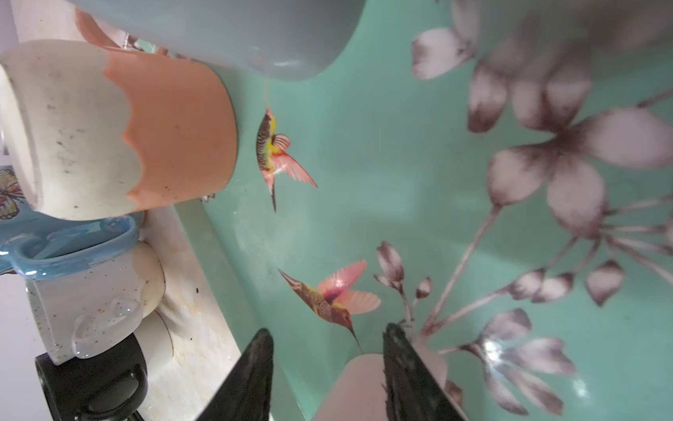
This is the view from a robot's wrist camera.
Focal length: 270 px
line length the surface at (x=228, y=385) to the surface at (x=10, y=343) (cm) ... 85.3
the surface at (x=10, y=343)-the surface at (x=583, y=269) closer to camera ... surface at (x=583, y=269)
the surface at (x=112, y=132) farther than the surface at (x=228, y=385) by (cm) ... 4.5
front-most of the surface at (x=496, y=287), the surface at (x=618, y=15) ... surface at (x=618, y=15)
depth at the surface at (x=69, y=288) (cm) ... 23.0
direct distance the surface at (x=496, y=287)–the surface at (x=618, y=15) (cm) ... 9.0
